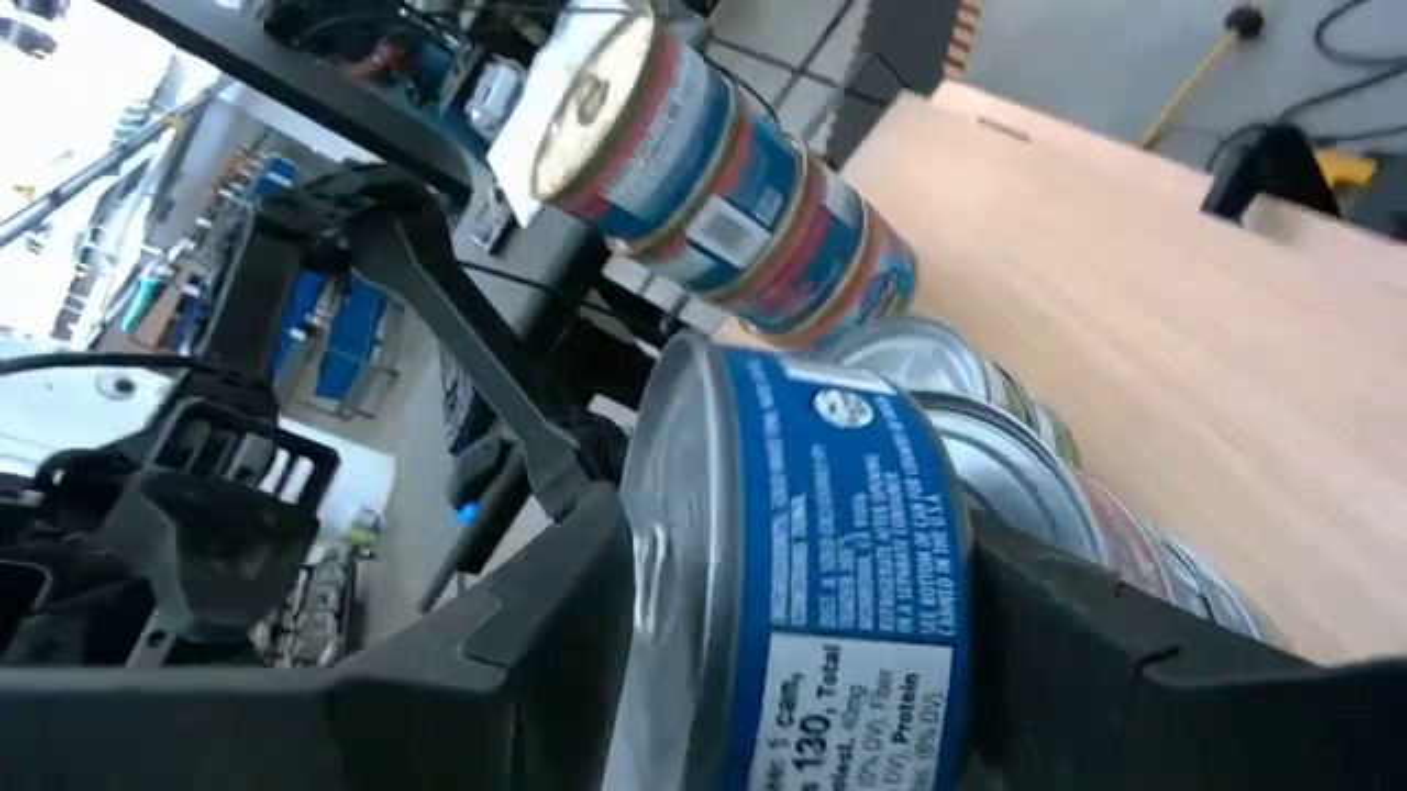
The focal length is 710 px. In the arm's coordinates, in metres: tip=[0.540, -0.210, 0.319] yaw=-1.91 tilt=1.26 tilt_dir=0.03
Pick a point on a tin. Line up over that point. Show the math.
Tin: at (643, 119)
Where the gripper would land: (782, 520)
Error right in the image: about -0.046 m
Error up in the image: about 0.186 m
Image right, in the arm's axes = (cos(yaw), sin(yaw)) = (cos(-1.91), sin(-1.91)) = (-0.333, -0.943)
Image up, in the arm's axes = (-sin(yaw), cos(yaw)) = (0.943, -0.333)
Move = error right * image right + error up * image up = -0.046 * (-0.333, -0.943) + 0.186 * (0.943, -0.333) = (0.191, -0.019) m
Goal = tip + move = (0.540, -0.210) + (0.191, -0.019) = (0.731, -0.229) m
Length of the move = sqrt(0.191^2 + (-0.019)^2) = 0.192 m
Lined up before moving (within 0.02 m)? 0.192 >= 0.02, so no
